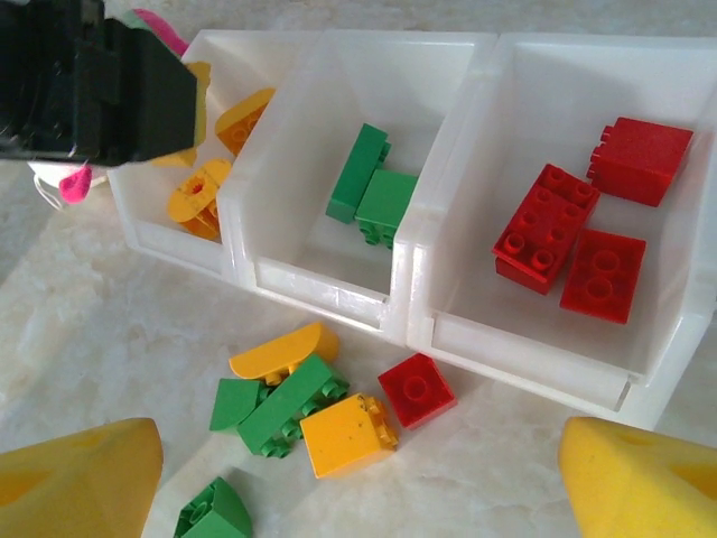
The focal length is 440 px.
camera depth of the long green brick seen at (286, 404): 25 centimeters
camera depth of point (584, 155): 28 centimeters
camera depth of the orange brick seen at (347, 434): 23 centimeters
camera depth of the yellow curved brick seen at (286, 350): 27 centimeters
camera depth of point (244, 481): 27 centimeters
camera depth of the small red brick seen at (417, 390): 24 centimeters
